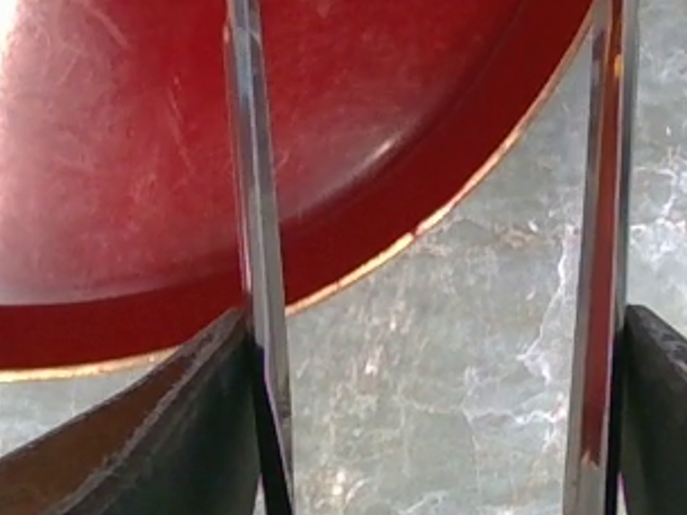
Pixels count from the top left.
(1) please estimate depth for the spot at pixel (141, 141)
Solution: ~256mm.
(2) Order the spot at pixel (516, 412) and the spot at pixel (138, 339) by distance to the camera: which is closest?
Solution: The spot at pixel (138, 339).
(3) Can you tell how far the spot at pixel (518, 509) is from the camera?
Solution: ~318mm.
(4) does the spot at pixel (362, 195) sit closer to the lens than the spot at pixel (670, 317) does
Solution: Yes.
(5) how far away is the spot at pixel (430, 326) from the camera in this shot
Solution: ~292mm.
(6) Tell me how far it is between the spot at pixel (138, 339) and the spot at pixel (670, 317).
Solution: ~165mm.
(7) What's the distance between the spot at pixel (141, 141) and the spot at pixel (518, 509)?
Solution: ~167mm.
